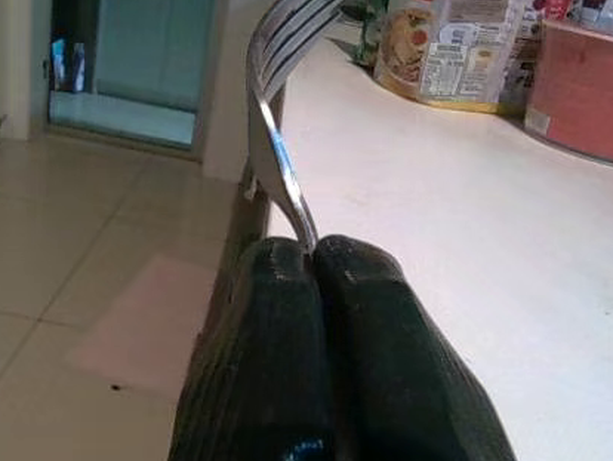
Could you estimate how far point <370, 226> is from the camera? About 0.246m.
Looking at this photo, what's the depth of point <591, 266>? About 0.259m.
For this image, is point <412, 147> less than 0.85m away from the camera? Yes.
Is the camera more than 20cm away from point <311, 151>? Yes.
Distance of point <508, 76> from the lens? About 0.505m.
